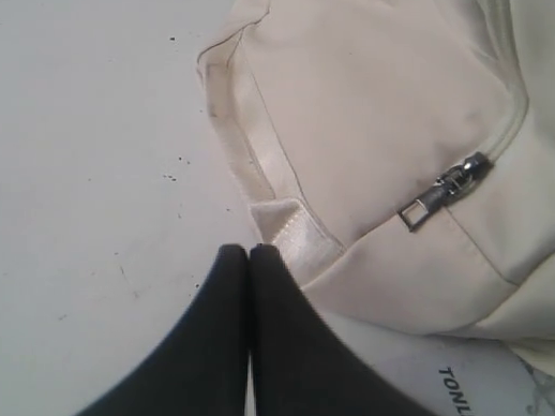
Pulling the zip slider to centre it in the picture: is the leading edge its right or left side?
left

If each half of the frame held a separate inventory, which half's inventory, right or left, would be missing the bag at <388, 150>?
left

